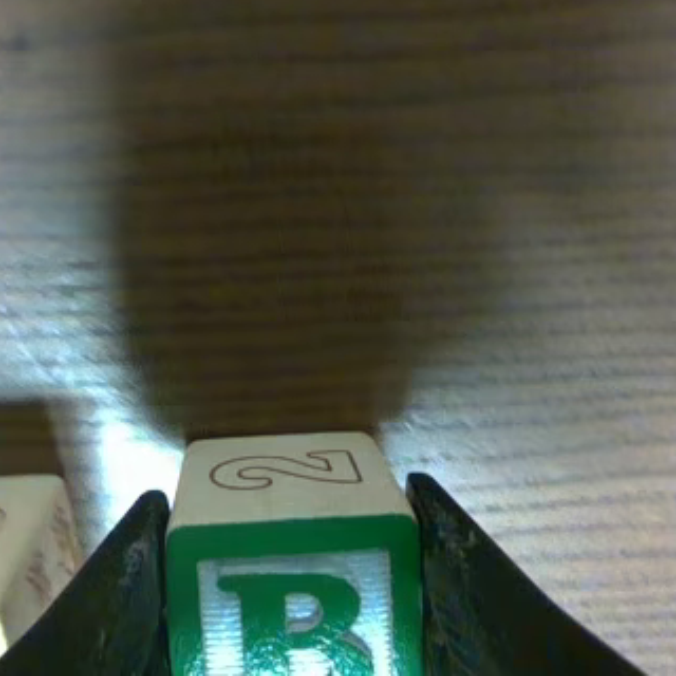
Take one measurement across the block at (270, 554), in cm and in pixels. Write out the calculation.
Physical size ≈ 3.0 cm
Edges: (165, 554), (419, 554)
Size in pixels = 419 − 165 = 254 px
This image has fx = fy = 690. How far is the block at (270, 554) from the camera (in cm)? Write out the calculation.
Distance = focal length × physical size / size in pixels = 690 × 3.0 / 254 = 8.1 cm
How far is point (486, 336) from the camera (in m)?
0.106
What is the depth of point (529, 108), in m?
0.096
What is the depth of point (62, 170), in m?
0.098
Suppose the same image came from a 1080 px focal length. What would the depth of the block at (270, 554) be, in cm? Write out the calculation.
Distance = focal length × physical size / size in pixels = 1080 × 3.0 / 254 = 12.8 cm
